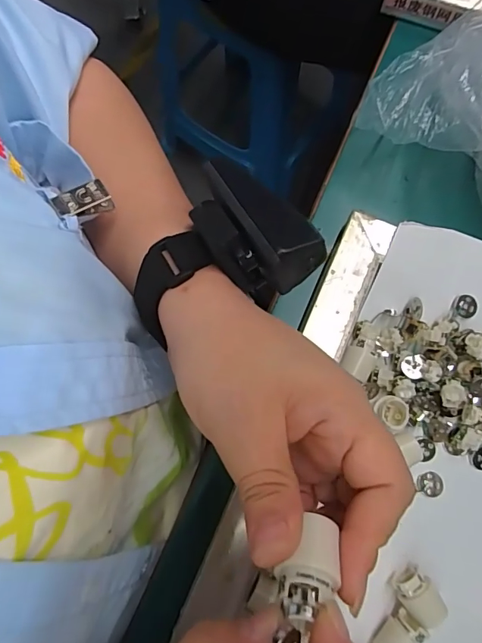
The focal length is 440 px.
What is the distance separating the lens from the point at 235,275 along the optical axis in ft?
0.64

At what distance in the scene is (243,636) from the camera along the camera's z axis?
12.6 centimetres

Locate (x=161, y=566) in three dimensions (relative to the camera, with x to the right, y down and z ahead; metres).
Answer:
(-0.051, 0.155, 0.276)

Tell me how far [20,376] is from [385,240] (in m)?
0.24

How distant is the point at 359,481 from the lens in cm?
15.3

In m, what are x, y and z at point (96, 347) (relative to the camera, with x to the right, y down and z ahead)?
(-0.056, 0.010, 0.171)

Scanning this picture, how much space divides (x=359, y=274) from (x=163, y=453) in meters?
0.17

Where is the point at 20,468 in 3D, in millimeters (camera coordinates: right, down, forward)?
(-76, 51, 151)

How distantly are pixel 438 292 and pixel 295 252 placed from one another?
0.15m

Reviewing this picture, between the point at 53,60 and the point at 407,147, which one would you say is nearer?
the point at 53,60

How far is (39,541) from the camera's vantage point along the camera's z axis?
0.16 m

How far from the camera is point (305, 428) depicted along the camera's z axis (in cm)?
16.1

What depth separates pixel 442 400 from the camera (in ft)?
0.89

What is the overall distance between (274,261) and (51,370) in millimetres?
96

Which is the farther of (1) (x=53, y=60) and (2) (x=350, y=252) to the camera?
(2) (x=350, y=252)

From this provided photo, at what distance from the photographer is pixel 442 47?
291mm

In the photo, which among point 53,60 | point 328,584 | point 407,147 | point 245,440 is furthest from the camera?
point 407,147

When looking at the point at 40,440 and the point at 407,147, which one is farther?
the point at 407,147

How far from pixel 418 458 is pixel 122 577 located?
0.611 ft

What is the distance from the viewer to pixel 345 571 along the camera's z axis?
5.47 inches

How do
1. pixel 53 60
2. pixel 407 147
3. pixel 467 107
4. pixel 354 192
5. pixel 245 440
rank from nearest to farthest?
pixel 245 440, pixel 53 60, pixel 467 107, pixel 407 147, pixel 354 192

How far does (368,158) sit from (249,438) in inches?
10.34

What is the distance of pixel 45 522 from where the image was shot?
15.6cm
